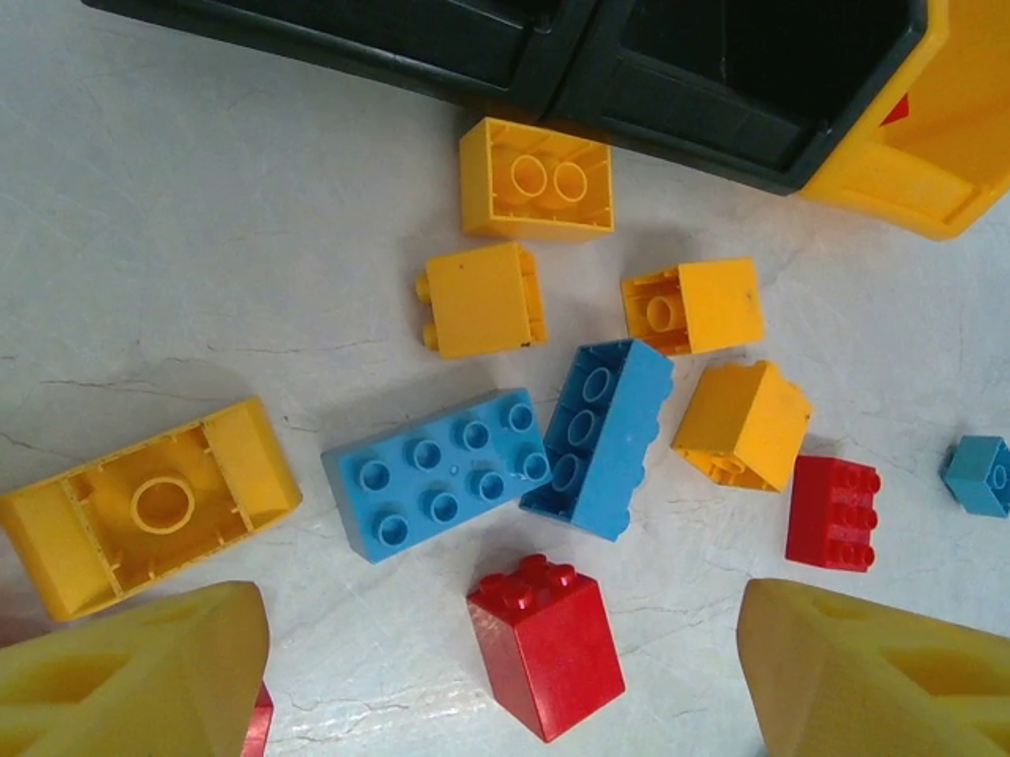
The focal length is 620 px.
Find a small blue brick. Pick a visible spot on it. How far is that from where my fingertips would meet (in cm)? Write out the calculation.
Where the fingertips would meet: at (501, 615), depth ~ 9.3 cm
Small blue brick: at (979, 473), depth ~ 32.5 cm
Ahead = object depth - fingertip depth = 32.5 - 9.3 = 23.2 cm
Right of the fingertips ~ 25.6 cm
Down from the fingertips ~ 1.4 cm
Straight-line distance = sqrt(ahead**2 + right**2 + down**2) = sqrt(23.2**2 + 25.6**2 + 1.4**2) = 34.6 cm
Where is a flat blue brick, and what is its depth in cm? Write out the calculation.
Position in the image: (439, 473)
Edges: (422, 419), (459, 524)
Size in pixels = sqrt((459 - 422)**2 + (524 - 419)**2) = 111 px
Real size ~ 3.2 cm
Distance from the camera = focal length * real size / size in pixels = 620 * 3.2 / 111 = 17.9 cm
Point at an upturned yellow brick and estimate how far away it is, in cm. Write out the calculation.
Position in the image: (150, 505)
Edges: (127, 449), (174, 571)
Size in pixels = sqrt((174 - 127)**2 + (571 - 449)**2) = 131 px
Real size ~ 3.1 cm
Distance from the camera = focal length * real size / size in pixels = 620 * 3.1 / 131 = 14.7 cm
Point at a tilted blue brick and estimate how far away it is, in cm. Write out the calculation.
Position in the image: (600, 437)
Edges: (571, 523), (637, 342)
Size in pixels = sqrt((637 - 571)**2 + (523 - 342)**2) = 193 px
Real size ~ 6.2 cm
Distance from the camera = focal length * real size / size in pixels = 620 * 6.2 / 193 = 19.9 cm
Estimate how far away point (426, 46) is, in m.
0.167
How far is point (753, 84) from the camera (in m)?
0.257
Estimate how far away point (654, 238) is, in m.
0.249
